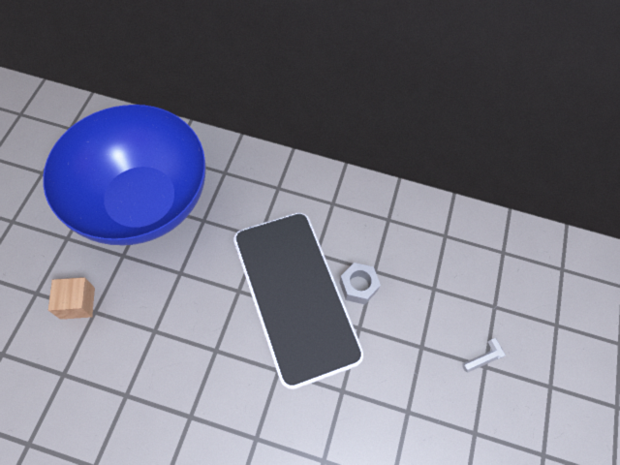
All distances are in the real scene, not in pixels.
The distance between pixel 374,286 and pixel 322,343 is 70 mm.
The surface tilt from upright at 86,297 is 2°.
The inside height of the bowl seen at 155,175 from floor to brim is 52 mm.
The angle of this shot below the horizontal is 64°.
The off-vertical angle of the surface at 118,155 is 51°.
